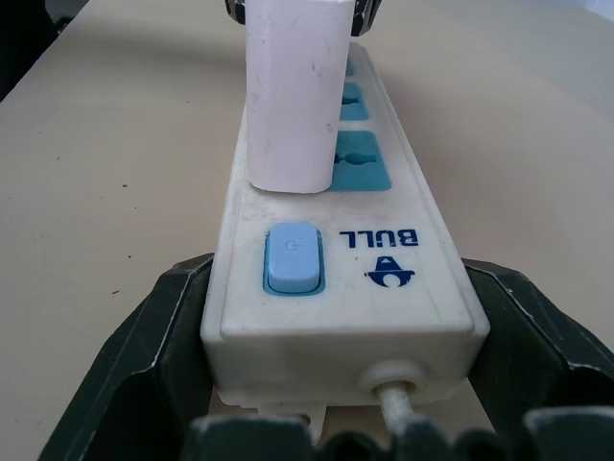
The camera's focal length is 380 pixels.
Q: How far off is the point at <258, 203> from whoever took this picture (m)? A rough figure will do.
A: 0.09 m
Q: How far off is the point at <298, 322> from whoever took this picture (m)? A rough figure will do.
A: 0.07 m
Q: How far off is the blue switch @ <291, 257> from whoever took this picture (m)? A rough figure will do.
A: 0.08 m
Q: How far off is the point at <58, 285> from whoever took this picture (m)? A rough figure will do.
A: 0.11 m
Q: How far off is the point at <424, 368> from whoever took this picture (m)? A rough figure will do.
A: 0.07 m
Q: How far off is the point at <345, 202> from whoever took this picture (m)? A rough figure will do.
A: 0.09 m
